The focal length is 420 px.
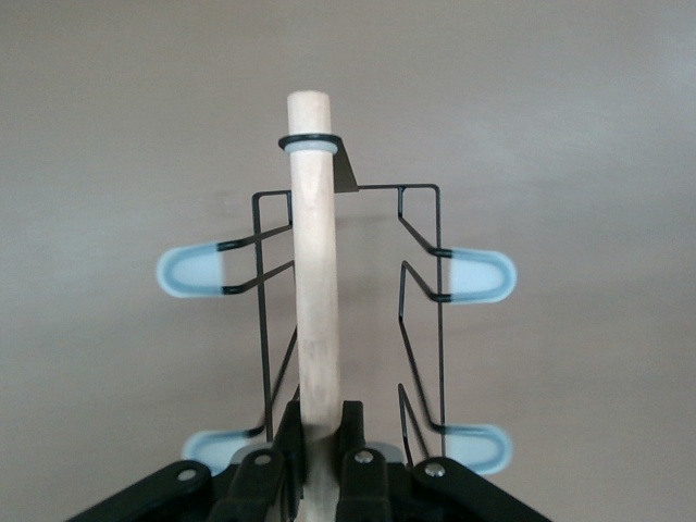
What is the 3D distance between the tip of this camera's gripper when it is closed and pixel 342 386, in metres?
0.297

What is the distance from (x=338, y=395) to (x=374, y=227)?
314 mm

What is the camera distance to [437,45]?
0.416m

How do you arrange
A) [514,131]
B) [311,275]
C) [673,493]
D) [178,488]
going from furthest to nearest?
[673,493], [514,131], [311,275], [178,488]

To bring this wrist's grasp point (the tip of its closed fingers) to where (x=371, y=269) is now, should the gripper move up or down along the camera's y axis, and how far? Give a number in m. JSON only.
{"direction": "up", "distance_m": 0.059}

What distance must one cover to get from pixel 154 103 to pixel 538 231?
416 mm

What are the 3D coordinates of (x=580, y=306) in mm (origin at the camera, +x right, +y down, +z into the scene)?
(237, 42, 434)

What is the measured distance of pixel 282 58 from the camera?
1.389 feet

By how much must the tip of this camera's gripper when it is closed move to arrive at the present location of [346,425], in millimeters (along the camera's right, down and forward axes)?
(9, -9, -24)

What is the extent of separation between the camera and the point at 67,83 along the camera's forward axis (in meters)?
0.435

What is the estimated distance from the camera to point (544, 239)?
1.409 ft

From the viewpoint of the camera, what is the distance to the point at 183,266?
0.505 feet

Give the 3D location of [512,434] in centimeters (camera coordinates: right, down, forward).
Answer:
(17.3, 18.1, 45.0)

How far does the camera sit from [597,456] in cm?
44.8

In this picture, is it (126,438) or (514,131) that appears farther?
(126,438)

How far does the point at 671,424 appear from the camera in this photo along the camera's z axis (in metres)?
0.441

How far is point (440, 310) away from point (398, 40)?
0.903ft

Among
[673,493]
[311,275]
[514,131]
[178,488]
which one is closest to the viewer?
[178,488]

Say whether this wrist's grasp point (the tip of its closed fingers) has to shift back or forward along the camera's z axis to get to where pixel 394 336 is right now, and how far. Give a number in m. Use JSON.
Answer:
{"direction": "forward", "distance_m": 0.282}

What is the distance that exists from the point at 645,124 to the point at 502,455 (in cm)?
40.6

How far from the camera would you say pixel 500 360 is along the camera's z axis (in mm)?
443

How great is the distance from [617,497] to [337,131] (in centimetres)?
49.1

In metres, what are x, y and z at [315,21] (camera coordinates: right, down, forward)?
(-0.036, -0.245, 0.419)

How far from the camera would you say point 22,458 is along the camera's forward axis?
1.568ft

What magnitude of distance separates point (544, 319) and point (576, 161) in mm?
163

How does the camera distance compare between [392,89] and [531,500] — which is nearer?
[392,89]

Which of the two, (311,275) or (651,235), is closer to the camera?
(311,275)
